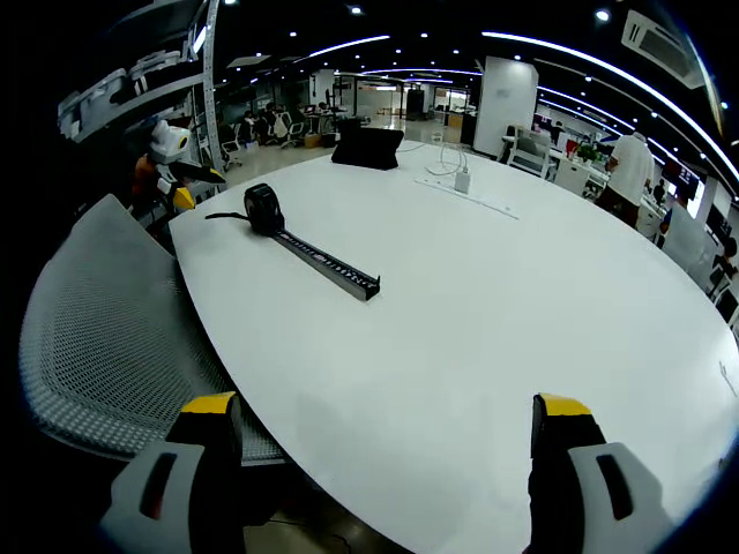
I need to know if the case located at (263, 208) is closer than 49 cm to the camera. Return a boolean.
Answer:
true
Does the surface at (178, 264) appear closer to the camera than the surface at (455, 103) in this picture? Return a boolean.
Answer:
true
please estimate depth for the surface at (380, 176)
Answer:
That's 64.8 cm.
